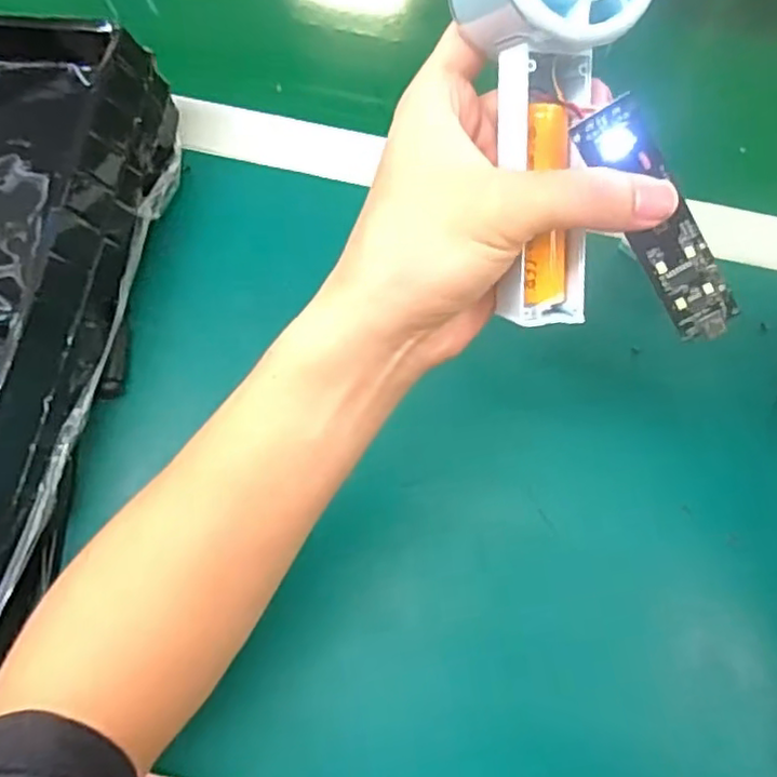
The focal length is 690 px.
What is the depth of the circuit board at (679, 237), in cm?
24.0
